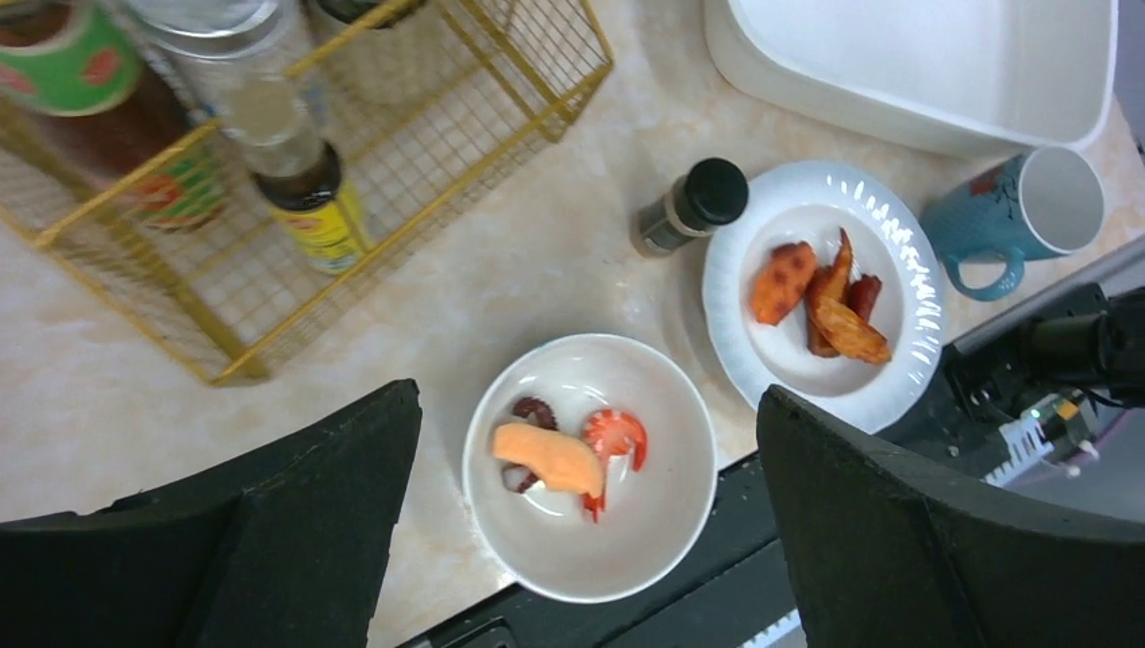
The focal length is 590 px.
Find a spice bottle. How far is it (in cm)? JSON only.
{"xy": [701, 203], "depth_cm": 33.7}
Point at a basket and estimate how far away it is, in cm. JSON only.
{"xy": [216, 289], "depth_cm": 35.8}
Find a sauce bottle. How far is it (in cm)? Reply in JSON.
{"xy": [101, 107], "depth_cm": 20.7}
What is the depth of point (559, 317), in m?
0.416
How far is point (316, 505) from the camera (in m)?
0.094
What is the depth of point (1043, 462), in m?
0.517
